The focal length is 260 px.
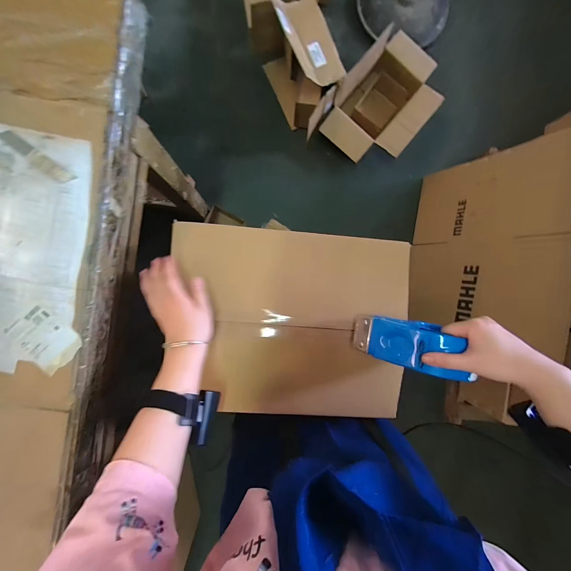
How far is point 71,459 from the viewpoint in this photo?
35.5cm

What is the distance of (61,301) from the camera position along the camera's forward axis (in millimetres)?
347

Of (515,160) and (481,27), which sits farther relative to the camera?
(481,27)

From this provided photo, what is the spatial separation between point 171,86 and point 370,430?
133.7 cm

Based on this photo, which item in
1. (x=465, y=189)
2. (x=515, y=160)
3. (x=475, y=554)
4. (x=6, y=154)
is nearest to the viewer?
(x=475, y=554)

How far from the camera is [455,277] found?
953mm

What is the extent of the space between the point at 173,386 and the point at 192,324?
0.279 feet

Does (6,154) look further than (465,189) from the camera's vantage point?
No

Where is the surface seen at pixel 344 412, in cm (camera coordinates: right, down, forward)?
(11.0, 23.7, 49.2)

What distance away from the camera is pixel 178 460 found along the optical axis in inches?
11.94

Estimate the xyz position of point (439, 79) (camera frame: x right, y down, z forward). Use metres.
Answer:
(0.691, -0.923, 1.184)

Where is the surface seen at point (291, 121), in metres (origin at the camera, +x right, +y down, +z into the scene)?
(0.024, -0.673, 1.079)

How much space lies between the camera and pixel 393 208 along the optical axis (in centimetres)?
110.7

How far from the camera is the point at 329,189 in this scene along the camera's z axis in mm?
1100

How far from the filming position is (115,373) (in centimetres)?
49.4

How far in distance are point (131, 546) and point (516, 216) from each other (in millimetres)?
1076

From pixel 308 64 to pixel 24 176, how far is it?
0.918 meters

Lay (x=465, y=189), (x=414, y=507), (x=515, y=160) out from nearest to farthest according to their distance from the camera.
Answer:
(x=414, y=507) → (x=515, y=160) → (x=465, y=189)

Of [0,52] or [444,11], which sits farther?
[444,11]

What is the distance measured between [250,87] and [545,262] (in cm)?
116.9

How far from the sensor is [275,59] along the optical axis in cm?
102.8

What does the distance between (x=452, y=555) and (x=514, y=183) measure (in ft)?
3.212

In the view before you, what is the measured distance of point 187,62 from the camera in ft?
3.429
